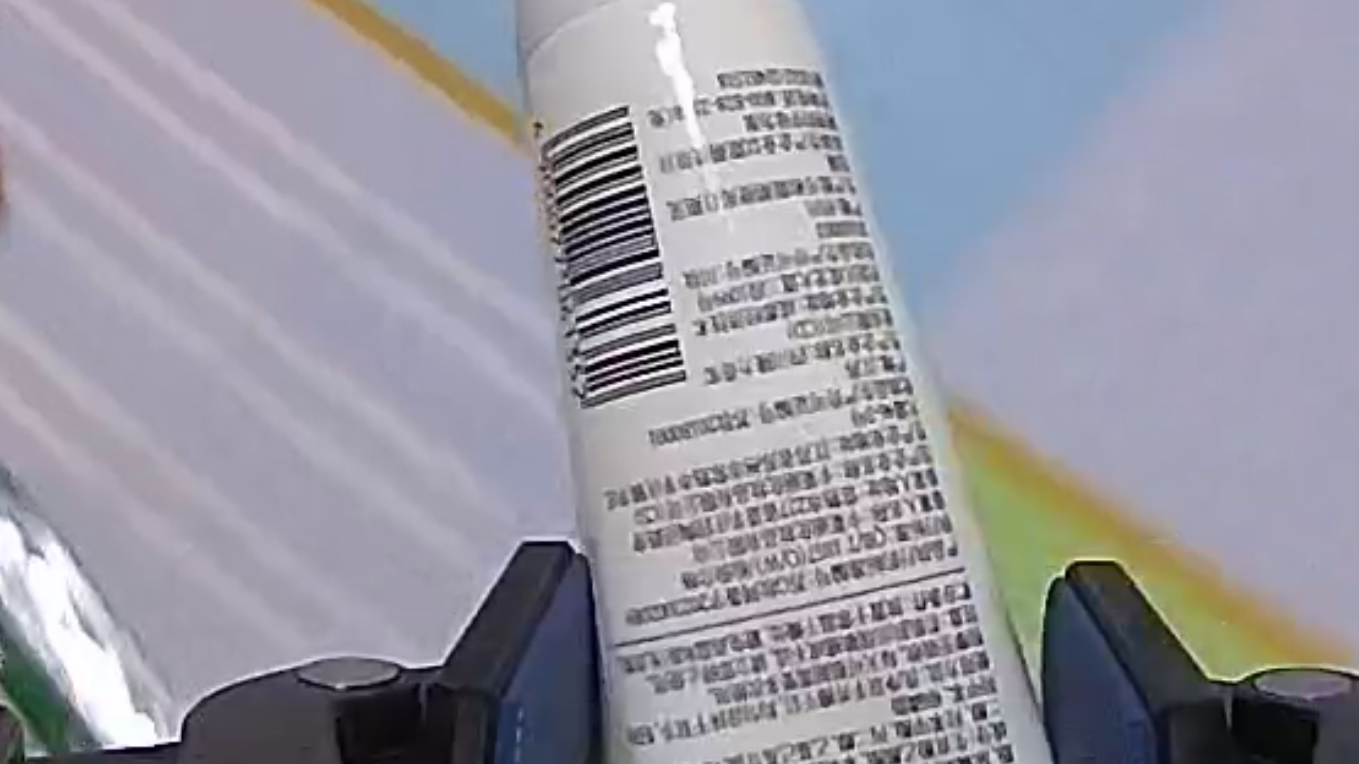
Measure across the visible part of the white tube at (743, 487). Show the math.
True size ~ 2.9 cm
Endpoints: (574, 537), (942, 429)
Size in pixels = sqrt((942 - 574)**2 + (537 - 429)**2) = 384 px
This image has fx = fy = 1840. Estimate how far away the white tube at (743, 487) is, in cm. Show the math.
Distance = focal length * true size / size in pixels = 1840 * 2.9 / 384 = 13.9 cm
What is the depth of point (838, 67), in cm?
19.4
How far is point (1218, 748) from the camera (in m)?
0.099
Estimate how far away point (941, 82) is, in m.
0.193
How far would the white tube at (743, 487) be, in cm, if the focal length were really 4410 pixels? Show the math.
Distance = focal length * true size / size in pixels = 4410 * 2.9 / 384 = 33.3 cm
